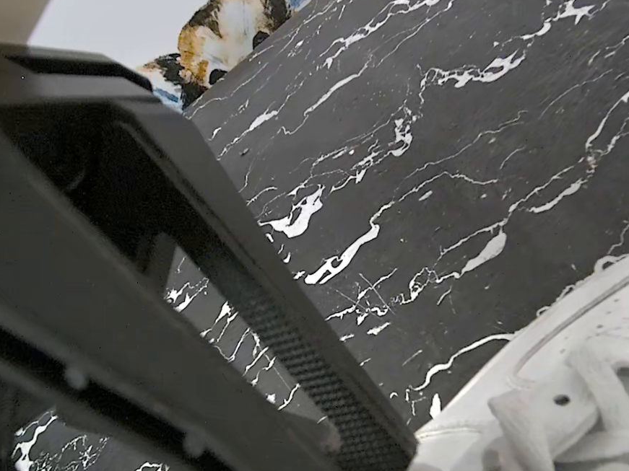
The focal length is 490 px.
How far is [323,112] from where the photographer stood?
376 millimetres

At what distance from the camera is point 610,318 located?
0.136 metres

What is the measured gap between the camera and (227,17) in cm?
55.6

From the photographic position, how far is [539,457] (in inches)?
3.87

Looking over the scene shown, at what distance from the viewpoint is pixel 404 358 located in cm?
22.7

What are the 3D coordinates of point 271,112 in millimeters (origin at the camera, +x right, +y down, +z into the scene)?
(-34, -93, 416)

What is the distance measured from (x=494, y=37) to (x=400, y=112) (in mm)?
74

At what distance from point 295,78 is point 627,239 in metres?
0.299

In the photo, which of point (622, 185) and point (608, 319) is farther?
point (622, 185)

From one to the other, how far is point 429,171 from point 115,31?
394 mm

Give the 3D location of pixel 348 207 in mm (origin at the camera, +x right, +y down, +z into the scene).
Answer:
(22, -15, 305)

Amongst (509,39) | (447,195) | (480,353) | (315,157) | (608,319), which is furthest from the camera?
(315,157)

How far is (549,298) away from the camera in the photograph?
205mm

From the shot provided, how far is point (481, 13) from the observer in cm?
34.0

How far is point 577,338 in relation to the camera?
13.8 centimetres

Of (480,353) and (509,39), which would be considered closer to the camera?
(480,353)

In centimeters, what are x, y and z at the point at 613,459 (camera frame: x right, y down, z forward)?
(6.6, 4.6, 9.8)

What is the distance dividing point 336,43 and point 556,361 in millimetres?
344

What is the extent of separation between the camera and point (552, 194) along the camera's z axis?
23.3 cm

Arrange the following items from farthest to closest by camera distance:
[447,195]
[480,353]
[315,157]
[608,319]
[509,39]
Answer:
[315,157]
[509,39]
[447,195]
[480,353]
[608,319]

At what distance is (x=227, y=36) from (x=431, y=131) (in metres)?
0.342

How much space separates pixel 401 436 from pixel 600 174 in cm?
19.0

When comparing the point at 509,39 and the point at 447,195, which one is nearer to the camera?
the point at 447,195
